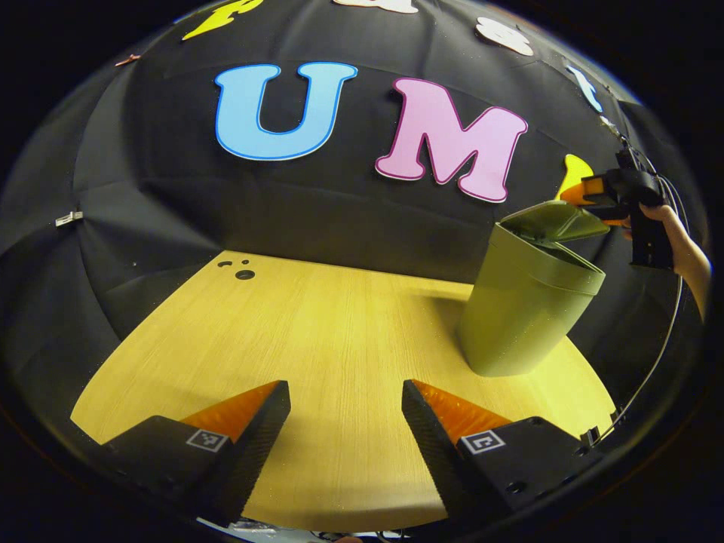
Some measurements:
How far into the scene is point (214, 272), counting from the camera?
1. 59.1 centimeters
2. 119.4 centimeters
1
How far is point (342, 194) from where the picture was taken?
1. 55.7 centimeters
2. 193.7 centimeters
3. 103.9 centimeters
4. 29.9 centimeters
1
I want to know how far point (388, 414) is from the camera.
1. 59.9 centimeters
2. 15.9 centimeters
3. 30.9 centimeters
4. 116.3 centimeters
3
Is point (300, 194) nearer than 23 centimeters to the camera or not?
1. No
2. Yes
1
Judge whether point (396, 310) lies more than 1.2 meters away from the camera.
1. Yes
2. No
2
